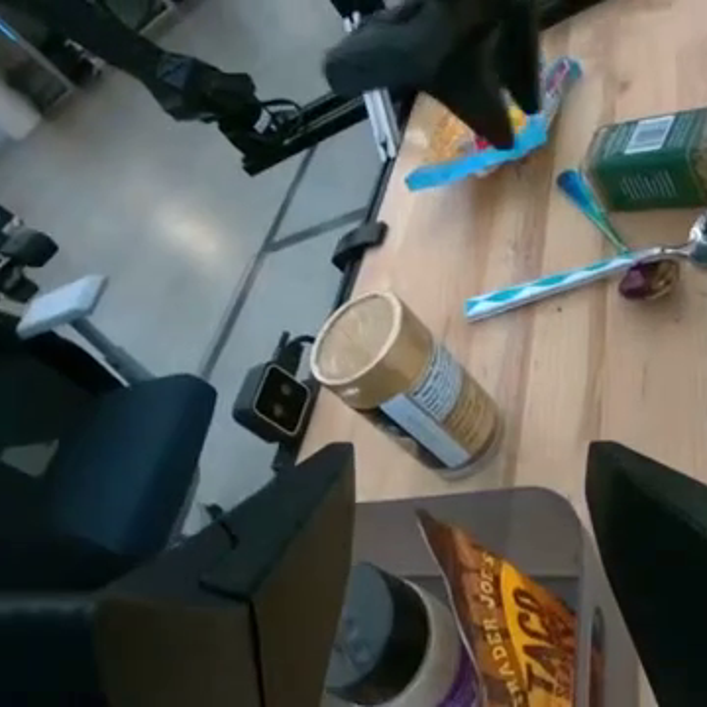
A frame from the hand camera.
[request] In the image, which direction should the packet seen at <519, 627> be nudged to increase its distance from the lid seen at <385, 629>, right or left? Return JSON.
[reply] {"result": "right"}
[request] Suppose a pointer is wrongly resting on the lid seen at <385, 629> instead of the packet seen at <519, 627>. To fix it, should it slide right or left in the picture? Return JSON.
[reply] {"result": "right"}
